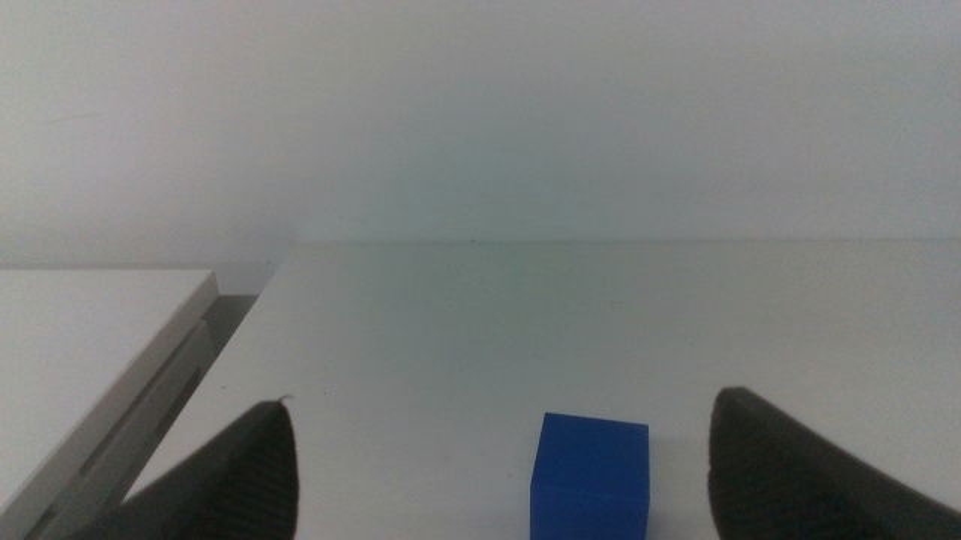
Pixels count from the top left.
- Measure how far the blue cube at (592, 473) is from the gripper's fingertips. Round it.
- 0.19 meters
